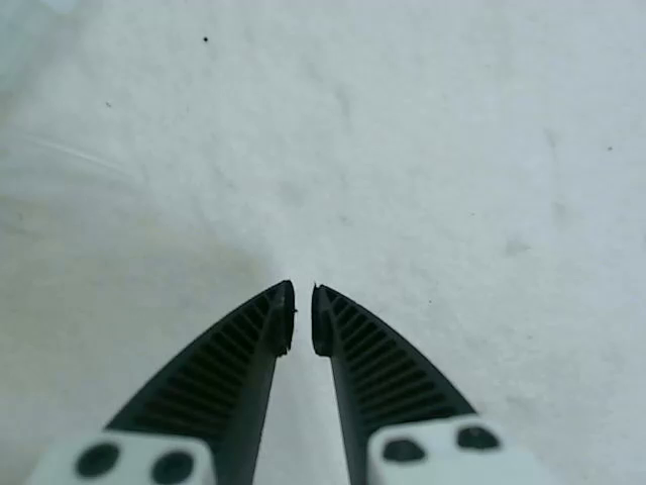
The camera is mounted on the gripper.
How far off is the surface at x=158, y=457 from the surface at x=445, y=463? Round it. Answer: 2 inches
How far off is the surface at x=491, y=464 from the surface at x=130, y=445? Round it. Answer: 2 inches
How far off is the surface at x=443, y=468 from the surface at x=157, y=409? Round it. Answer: 2 inches
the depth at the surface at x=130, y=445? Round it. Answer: 3 inches
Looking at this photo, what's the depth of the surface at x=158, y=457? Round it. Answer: 3 inches
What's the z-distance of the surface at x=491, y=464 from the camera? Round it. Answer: 3 inches
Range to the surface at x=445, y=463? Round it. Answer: 3 inches
